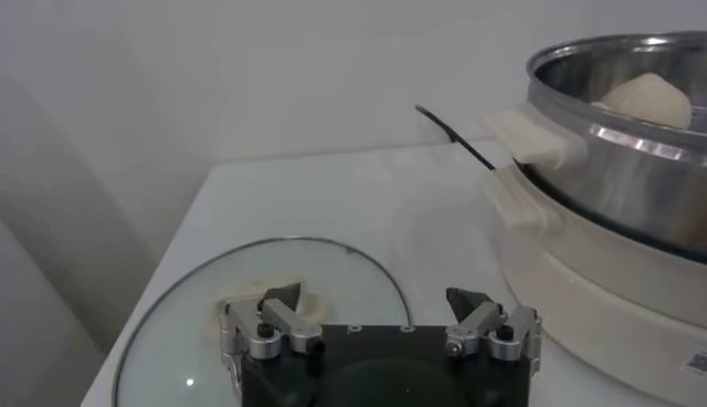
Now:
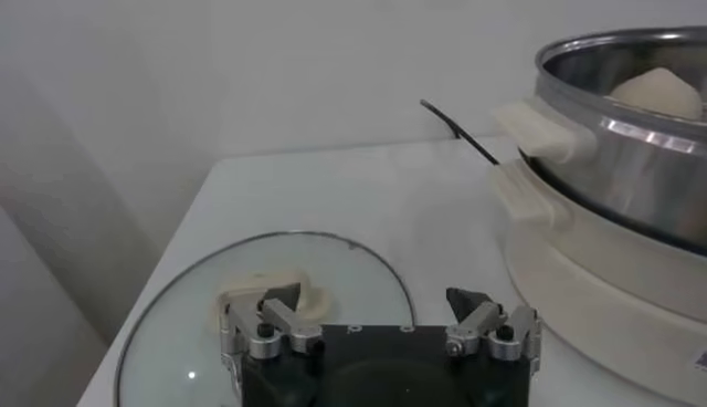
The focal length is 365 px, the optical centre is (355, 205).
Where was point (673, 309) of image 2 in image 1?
[664, 312]
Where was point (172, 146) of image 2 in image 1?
[169, 153]
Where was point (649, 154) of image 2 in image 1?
[638, 161]
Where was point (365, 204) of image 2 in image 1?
[361, 209]
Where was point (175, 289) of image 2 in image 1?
[172, 296]
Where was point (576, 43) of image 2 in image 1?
[566, 49]
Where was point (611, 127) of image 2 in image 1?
[600, 134]
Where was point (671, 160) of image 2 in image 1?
[660, 167]
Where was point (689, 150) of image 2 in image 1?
[677, 157]
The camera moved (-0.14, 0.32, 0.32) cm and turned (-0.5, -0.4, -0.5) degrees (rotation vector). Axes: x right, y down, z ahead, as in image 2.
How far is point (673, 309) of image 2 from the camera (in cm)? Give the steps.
Match in image 1: (664, 312)
Lens distortion: small
Corrected for the turn = (664, 312) rotated by (0.5, 0.4, 0.5) degrees = (667, 312)
Shift in x = 667 − 673 = -6 px, too small to triangulate
Estimated depth ≈ 25.1 cm
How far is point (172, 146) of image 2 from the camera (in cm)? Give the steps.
Match in image 1: (169, 153)
Lens distortion: small
Corrected for the turn = (169, 153) rotated by (0.5, 0.4, 0.5) degrees = (172, 148)
Shift in y = 148 − 146 = 2 px, too small to triangulate
Estimated depth ≈ 65.3 cm
